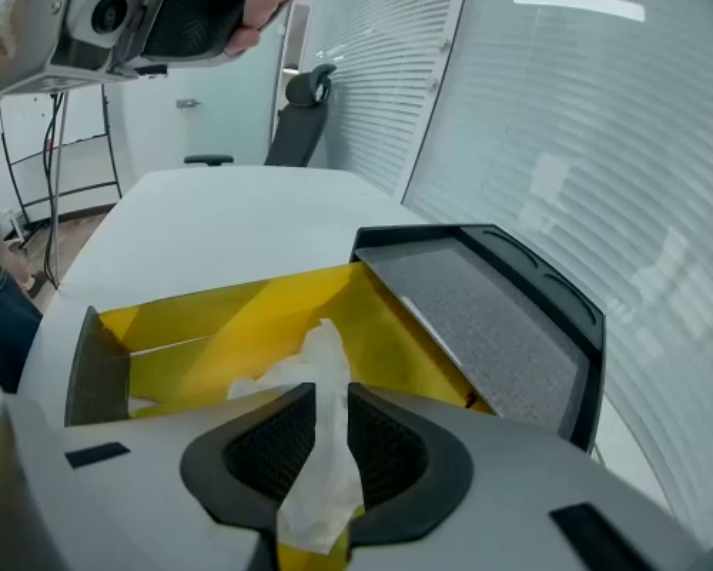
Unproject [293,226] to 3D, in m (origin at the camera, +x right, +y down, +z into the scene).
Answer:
(-0.095, -0.089, 0.308)

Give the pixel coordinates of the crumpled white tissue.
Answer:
(322,403)

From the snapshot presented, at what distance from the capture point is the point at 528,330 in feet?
0.533

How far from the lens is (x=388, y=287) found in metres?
0.157

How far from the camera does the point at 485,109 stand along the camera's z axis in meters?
0.291

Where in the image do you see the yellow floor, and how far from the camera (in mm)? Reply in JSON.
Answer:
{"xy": [243, 317], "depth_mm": 149}

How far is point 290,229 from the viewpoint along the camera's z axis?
0.986 ft

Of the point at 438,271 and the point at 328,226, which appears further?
the point at 328,226

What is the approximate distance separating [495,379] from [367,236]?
0.460 feet

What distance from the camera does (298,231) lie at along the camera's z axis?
0.989ft

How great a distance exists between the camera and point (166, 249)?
0.204 meters

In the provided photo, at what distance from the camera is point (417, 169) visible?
0.452m

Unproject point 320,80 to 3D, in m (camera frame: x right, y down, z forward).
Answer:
(-0.116, -0.714, 0.566)

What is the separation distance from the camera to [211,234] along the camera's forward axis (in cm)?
24.6

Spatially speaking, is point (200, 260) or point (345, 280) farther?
point (200, 260)

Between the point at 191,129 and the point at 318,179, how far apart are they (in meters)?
1.659

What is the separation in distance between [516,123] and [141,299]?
559 millimetres

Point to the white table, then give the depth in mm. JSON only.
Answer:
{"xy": [214, 217], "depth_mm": 275}

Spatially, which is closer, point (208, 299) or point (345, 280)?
point (208, 299)

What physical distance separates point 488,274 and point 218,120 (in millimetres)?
2128
